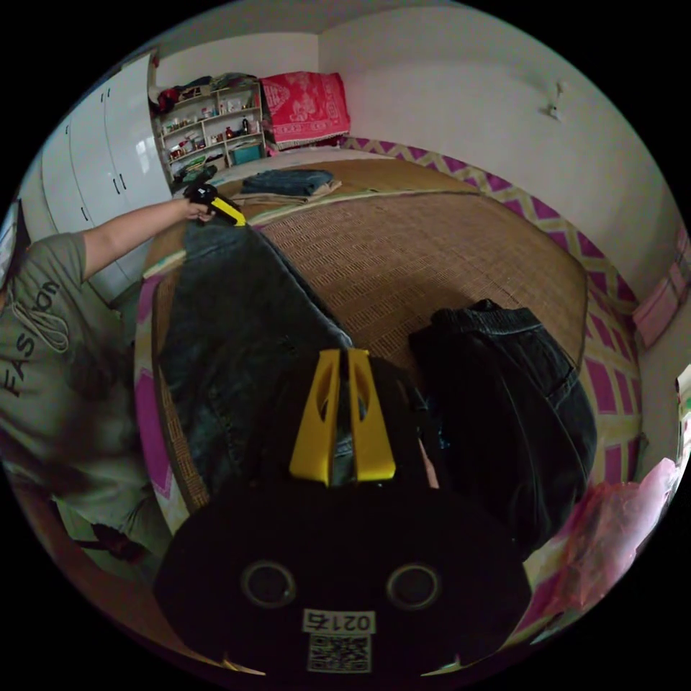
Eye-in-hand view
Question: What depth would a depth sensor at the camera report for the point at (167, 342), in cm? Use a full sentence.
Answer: The point at (167, 342) appears at a camera distance of 30.8 cm.

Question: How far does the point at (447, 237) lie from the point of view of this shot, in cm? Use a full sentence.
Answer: The point at (447, 237) lies at roughly 54.8 cm from the camera.

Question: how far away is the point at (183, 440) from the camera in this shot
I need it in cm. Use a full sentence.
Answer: Looking through the camera, the point at (183, 440) is about 22.7 cm away.

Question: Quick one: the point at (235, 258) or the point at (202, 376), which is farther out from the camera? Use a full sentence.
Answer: When the point at (202, 376) and the point at (235, 258) are compared by camera distance, the farther is the point at (235, 258).

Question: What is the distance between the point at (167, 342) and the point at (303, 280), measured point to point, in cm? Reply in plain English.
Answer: Straight-line distance, the point at (167, 342) to the point at (303, 280): 30.2 cm.

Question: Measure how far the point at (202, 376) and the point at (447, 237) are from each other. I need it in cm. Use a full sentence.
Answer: The segment joining the point at (202, 376) and the point at (447, 237) has a length of 72.9 cm.

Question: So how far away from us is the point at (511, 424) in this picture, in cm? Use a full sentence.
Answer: Looking through the camera, the point at (511, 424) is about 17.7 cm away.

